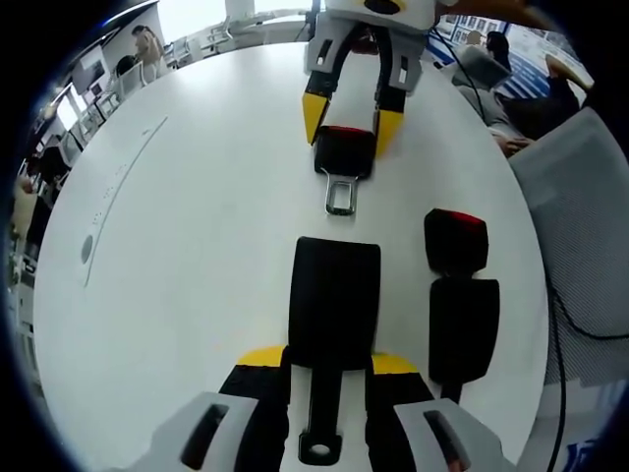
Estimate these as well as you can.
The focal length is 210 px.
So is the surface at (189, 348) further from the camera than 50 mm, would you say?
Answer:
Yes.
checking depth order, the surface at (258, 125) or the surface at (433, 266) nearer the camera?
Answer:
The surface at (433, 266).
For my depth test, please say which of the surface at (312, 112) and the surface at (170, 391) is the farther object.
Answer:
The surface at (312, 112).
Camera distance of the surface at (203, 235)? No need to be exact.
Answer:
146 mm.
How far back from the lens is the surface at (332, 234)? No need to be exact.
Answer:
151 mm.
